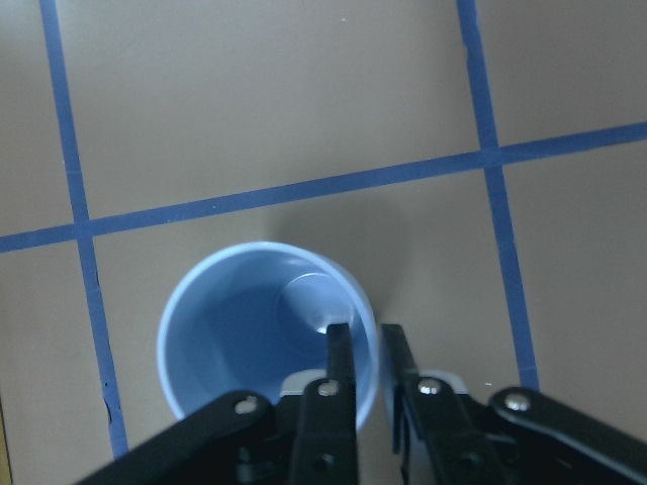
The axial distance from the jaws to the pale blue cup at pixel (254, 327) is 8cm.
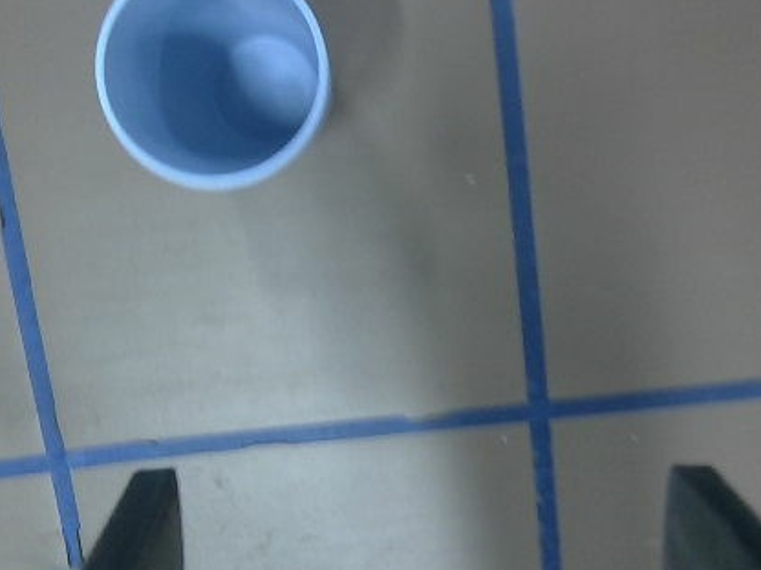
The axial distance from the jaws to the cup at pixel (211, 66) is 25cm.
